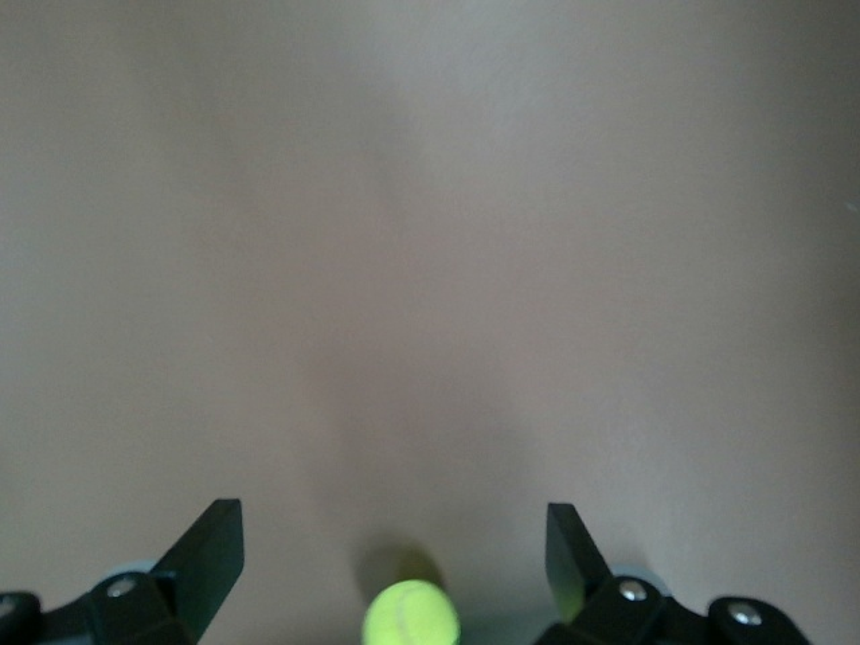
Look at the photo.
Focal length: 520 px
- Along the approach vector, what's the offset from the TCP to the tennis ball?
- 18.0 cm from the fingertips.
- how far up or down should you move the gripper, in its own frame, to line up on the tennis ball?
- Moving 16.9 cm down aligns it.
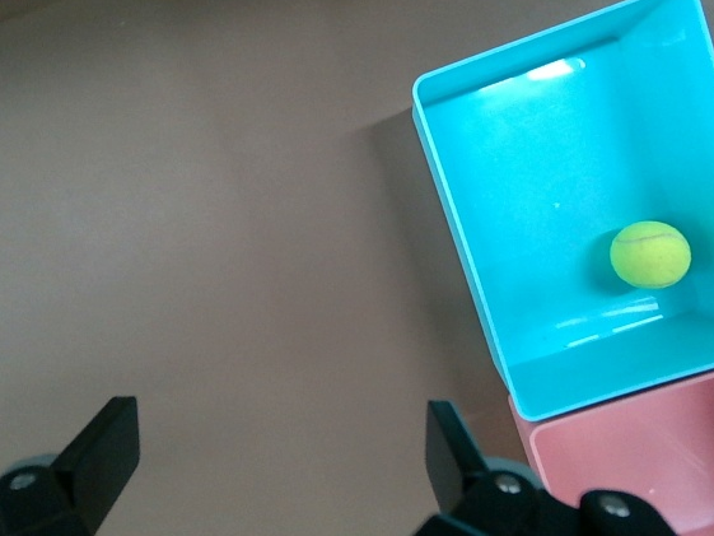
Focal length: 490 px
- Along the approach vector, what's the offset from the TCP to the yellow-green tennis ball?
- 29.1 cm from the fingertips.
- how far up or down should you move the gripper, in its own frame, to line up on the blue bin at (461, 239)?
- Moving 2.2 cm up aligns it.
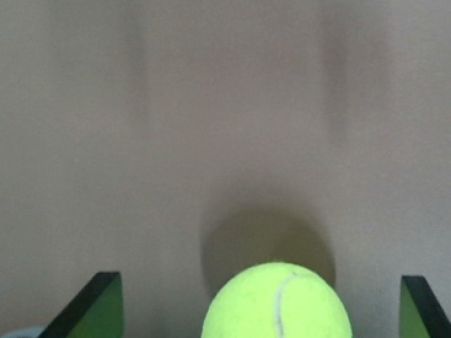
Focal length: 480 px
- Along the approach vector, what's the offset from the TCP to the ball?
- 1.2 cm from the fingertips.
- how far up or down should you move the gripper, in its own frame, to line up on the ball?
- Moving 2.6 cm down aligns it.
